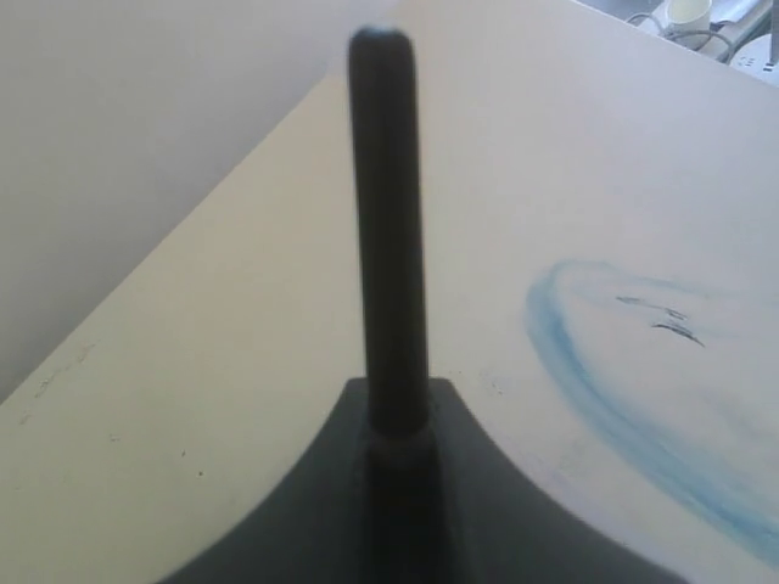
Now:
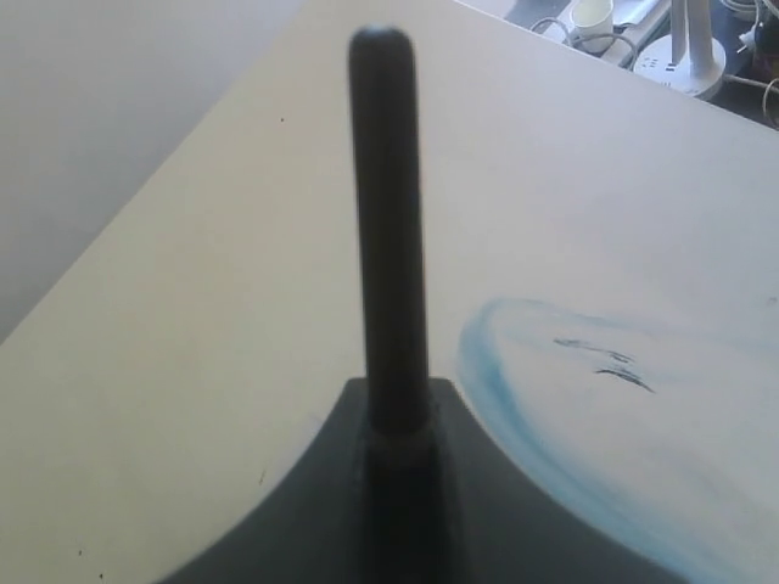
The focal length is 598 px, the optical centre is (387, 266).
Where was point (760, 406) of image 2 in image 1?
out of view
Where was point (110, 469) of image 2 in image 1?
[214, 392]
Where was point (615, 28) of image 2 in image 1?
[712, 26]
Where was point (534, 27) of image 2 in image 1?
[629, 20]
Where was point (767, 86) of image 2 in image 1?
out of view
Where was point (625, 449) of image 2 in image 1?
[673, 394]
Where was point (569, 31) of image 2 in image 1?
[663, 26]
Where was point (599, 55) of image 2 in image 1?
[693, 52]
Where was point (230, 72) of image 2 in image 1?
[330, 57]
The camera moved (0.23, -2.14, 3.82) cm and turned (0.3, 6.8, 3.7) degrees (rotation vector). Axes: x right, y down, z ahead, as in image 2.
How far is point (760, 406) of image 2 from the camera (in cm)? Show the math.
Match in image 1: out of view, so can't triangulate
Depth ≈ 22.0 cm
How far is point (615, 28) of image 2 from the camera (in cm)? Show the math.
Match in image 1: (712, 26)
Lens distortion: small
Corrected for the turn = (712, 26) rotated by (-0.3, -6.8, -3.7) degrees = (610, 25)
Shift in x = 610 − 615 = -5 px, too small to triangulate
Depth ≈ 110.8 cm
